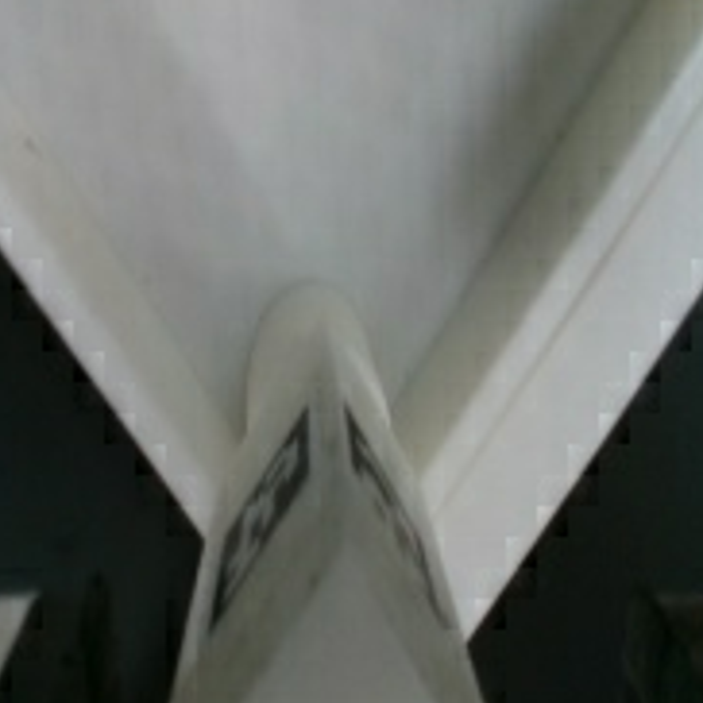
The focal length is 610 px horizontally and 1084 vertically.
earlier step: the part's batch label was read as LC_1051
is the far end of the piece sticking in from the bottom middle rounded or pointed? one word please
rounded

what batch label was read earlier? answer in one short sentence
the batch label was LC_1051.

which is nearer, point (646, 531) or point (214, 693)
point (214, 693)

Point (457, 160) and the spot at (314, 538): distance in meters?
0.100

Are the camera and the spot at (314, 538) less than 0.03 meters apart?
Nope.

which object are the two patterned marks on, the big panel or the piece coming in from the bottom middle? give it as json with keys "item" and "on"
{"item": "patterned marks", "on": "piece coming in from the bottom middle"}

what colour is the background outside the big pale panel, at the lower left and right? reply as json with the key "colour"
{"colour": "black"}

